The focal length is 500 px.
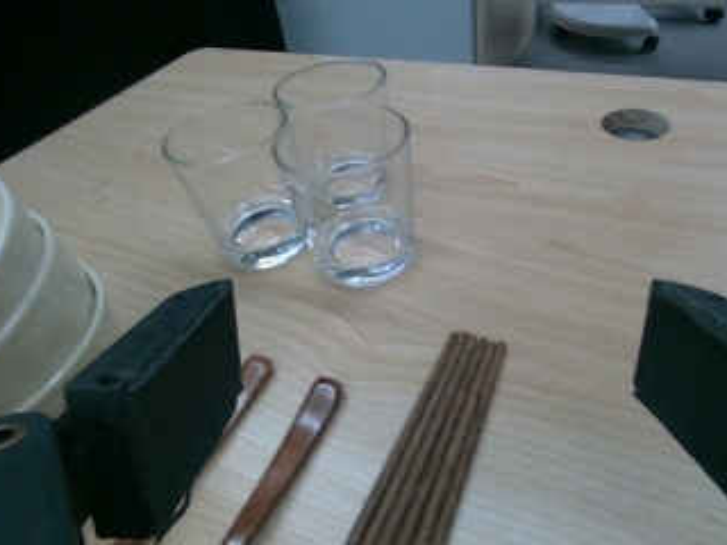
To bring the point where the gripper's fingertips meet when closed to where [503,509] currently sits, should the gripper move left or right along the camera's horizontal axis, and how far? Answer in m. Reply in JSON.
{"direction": "right", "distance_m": 0.040}

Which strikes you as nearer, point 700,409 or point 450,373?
point 700,409

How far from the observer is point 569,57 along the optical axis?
1.724 m

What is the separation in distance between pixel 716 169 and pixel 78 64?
1655mm

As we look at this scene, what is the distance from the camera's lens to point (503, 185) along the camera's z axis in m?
0.344

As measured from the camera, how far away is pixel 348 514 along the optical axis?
205mm

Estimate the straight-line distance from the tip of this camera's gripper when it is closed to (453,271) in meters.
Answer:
0.186

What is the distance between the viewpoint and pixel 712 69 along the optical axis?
1.499m

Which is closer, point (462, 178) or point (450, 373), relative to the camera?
point (450, 373)

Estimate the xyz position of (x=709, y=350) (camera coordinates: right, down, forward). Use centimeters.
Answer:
(5.3, 1.2, 7.2)

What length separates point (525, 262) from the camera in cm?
28.8

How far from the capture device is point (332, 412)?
0.782 feet

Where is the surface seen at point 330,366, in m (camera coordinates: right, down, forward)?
(-0.017, 0.049, 0.261)

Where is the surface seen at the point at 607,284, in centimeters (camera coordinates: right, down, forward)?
(13.5, 0.7, 26.5)

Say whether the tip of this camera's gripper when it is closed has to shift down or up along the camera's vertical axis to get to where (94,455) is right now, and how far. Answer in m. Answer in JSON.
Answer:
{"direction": "down", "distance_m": 0.017}

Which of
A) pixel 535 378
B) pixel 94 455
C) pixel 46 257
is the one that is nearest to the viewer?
pixel 94 455

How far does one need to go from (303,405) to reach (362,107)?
166 mm

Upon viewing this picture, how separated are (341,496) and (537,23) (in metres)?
2.188

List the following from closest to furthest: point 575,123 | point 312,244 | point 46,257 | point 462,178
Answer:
point 46,257, point 312,244, point 462,178, point 575,123

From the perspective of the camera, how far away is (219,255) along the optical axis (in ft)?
1.128

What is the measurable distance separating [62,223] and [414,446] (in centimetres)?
34.5

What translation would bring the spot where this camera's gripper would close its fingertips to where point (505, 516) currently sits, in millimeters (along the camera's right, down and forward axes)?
(41, 91, 81)

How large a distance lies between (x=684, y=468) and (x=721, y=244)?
146 mm

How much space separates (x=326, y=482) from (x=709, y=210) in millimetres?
276

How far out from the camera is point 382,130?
11.07 inches

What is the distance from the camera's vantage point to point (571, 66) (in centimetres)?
167.8
